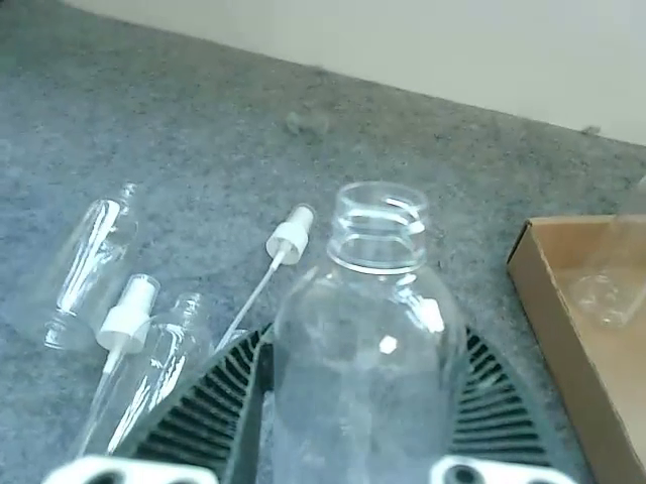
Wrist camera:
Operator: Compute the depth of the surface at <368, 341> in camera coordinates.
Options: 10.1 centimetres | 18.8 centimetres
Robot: 10.1 centimetres
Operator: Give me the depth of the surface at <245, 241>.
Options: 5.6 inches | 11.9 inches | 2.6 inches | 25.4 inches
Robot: 11.9 inches
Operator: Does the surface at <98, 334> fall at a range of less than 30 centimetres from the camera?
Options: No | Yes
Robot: Yes
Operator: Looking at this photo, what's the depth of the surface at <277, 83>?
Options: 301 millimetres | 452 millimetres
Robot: 452 millimetres
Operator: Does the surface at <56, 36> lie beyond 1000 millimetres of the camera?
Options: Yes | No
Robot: No
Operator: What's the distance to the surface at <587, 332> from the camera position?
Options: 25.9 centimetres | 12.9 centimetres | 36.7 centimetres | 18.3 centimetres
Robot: 25.9 centimetres
